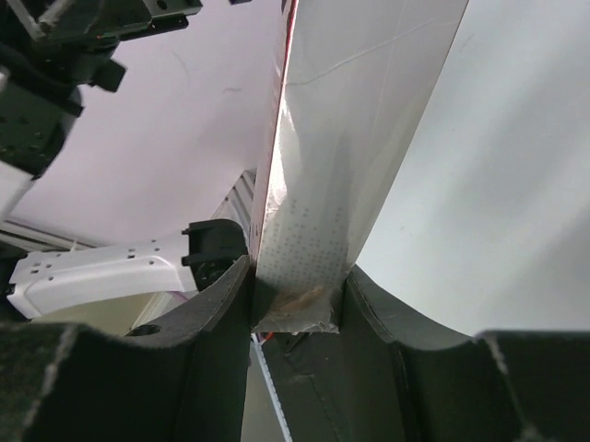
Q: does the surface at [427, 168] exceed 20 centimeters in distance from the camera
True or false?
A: true
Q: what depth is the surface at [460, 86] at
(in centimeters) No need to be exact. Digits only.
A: 42
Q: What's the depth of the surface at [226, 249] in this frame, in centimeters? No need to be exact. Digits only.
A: 43
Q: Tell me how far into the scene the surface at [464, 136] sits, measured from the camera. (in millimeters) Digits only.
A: 389
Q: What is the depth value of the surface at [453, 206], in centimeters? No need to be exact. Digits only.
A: 37
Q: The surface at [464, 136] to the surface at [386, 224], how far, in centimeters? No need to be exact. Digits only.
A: 13
